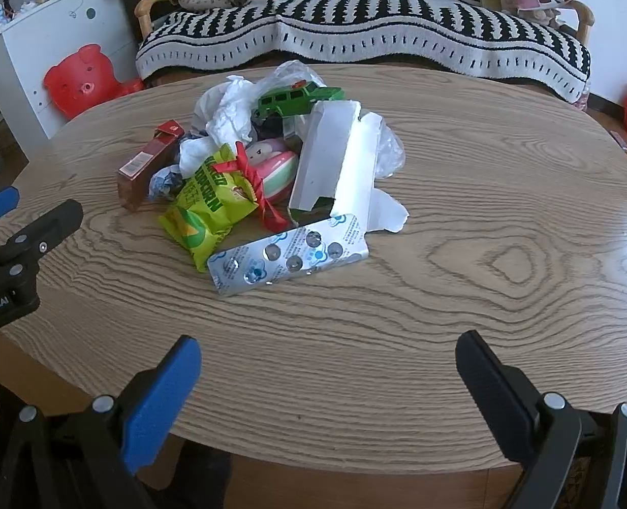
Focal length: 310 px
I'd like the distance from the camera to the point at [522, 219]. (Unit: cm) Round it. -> 24 cm
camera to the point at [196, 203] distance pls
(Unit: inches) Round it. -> 9 in
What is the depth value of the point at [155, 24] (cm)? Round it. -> 90 cm
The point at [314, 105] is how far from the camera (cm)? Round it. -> 24 cm
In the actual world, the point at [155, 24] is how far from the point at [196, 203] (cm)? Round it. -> 127 cm
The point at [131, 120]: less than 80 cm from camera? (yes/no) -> yes
